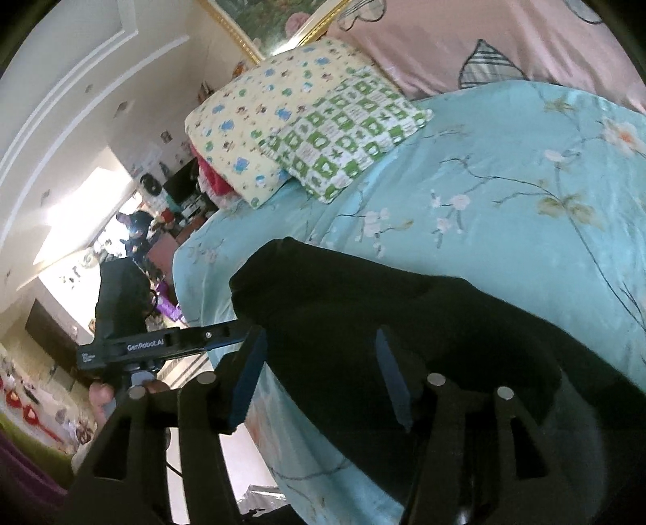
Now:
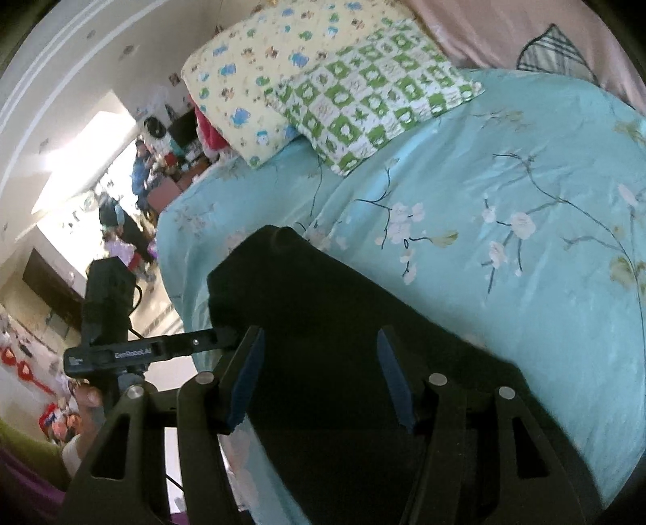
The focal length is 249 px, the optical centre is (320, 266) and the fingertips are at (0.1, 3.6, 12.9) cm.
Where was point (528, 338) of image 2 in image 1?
[472, 266]
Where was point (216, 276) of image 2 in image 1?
[235, 278]
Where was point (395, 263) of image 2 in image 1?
[370, 249]
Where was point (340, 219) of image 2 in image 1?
[328, 230]
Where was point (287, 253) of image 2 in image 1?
[291, 253]
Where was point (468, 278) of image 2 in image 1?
[423, 243]
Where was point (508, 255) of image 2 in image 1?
[451, 223]
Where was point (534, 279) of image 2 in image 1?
[472, 231]
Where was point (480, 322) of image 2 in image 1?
[434, 266]
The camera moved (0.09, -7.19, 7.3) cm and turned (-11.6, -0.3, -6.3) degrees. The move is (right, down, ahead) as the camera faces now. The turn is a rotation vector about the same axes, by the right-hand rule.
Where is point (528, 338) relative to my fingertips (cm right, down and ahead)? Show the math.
Match in image 1: (472, 266)
Lens distortion: too large to triangulate
Estimated depth ≈ 11.9 cm
Right of the camera ≈ 14.1 cm
Down from the camera ≈ 4.9 cm
Offset = (right, down, depth) − fingertips = (14.1, 4.9, 11.9) − (0.1, 3.6, 12.9) = (14.0, 1.3, -1.0) cm
Between the fingers? no
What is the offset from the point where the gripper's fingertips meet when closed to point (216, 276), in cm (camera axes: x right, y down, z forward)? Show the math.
Match in image 1: (235, 278)
Lens distortion: small
Without the rotation = (235, 278) rotated by (11.6, 0.3, 6.3) degrees = (237, 218)
Parallax in y = 218 − 276 = -58 px
Pixels from centre = 218 − 266 = -48 px
Depth = (focal length × move down − pixels from centre × move ahead) / parallax = (249 × (-7.19) − (-48) × 7.3) / (-58) = (-1790.31 − (-350.4)) / (-58) = -1439.91 / (-58) = 24.8 cm
Right of the camera ≈ -11.1 cm
Down from the camera ≈ 1.0 cm
Offset = (right, down, depth) − fingertips = (-11.1, 1.0, 24.8) − (0.1, 3.6, 12.9) = (-11.2, -2.6, 11.9) cm
Between the fingers? no
